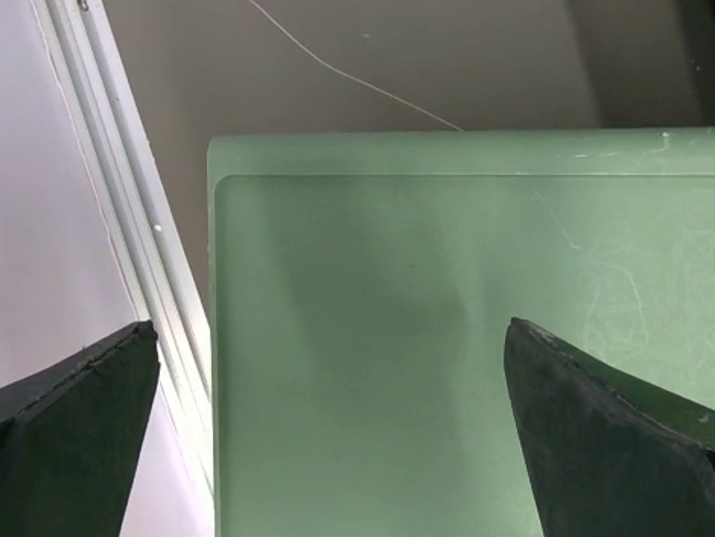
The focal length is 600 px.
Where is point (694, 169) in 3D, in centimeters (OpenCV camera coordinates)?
(8.7, -2.6, 15.8)

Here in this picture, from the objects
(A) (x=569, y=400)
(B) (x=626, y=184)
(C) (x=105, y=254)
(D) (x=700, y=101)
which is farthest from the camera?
(C) (x=105, y=254)

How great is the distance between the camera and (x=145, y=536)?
0.43 meters

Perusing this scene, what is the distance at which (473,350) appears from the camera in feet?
0.57

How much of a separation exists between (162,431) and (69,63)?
302 mm

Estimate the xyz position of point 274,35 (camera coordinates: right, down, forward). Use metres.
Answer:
(-0.055, -0.153, 0.385)

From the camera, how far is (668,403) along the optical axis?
0.09 meters

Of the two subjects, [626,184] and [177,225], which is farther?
[177,225]

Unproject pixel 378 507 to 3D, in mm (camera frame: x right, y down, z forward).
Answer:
(6, 73, 183)

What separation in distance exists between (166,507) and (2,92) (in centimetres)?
33.4

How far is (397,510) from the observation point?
0.18m

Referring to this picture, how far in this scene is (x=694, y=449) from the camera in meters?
0.07

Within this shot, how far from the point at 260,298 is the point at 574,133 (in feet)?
0.33

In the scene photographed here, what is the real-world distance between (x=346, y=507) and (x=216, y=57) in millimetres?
314

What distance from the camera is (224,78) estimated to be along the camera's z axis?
0.39 metres

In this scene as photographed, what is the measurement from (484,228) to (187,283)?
308 mm

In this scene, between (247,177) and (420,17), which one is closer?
(247,177)

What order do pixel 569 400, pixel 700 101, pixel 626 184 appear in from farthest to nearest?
pixel 700 101 → pixel 626 184 → pixel 569 400

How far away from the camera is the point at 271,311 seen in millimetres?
177

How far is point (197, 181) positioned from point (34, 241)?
0.12m

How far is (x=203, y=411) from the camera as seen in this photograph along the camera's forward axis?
465 mm

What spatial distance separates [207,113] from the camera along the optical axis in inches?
15.69

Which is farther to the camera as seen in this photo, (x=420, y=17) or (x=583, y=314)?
(x=420, y=17)
